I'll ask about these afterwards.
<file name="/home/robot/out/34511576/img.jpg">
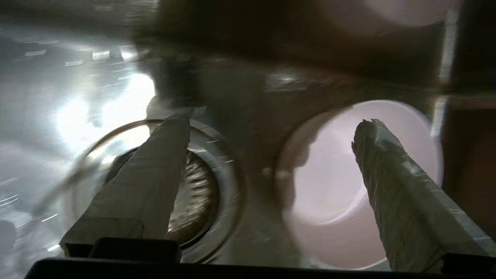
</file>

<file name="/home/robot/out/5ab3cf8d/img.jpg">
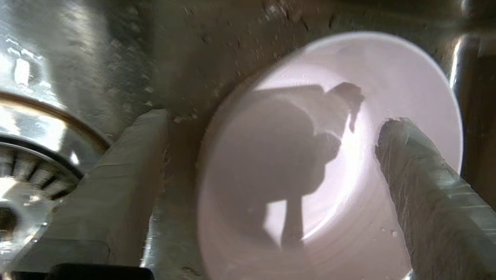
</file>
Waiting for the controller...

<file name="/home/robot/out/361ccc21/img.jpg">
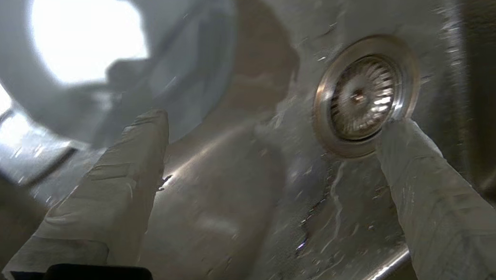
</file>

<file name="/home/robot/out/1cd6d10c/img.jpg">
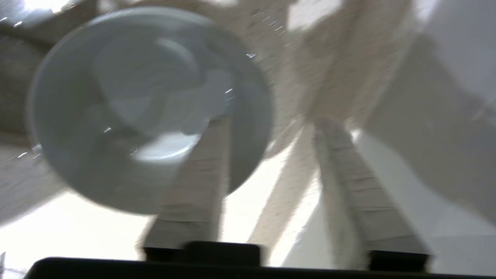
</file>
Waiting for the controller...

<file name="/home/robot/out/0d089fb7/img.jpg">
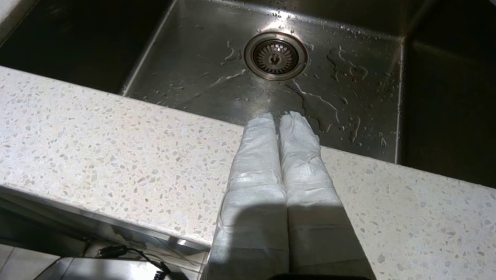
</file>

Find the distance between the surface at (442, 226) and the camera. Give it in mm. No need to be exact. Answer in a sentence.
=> Its depth is about 220 millimetres.
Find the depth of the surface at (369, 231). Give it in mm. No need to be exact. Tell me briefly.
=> Close to 217 millimetres.
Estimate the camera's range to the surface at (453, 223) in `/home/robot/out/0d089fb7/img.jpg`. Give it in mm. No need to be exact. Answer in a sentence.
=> I'd say 221 millimetres.
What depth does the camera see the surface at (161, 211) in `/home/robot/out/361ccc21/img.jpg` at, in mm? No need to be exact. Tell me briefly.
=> Looks like 260 millimetres.
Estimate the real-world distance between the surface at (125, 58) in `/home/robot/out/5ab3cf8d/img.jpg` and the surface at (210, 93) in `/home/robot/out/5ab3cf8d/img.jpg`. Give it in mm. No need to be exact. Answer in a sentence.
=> They're about 43 millimetres apart.
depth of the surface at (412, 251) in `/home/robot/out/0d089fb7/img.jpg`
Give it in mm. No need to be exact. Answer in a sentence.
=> I'd estimate 211 millimetres.
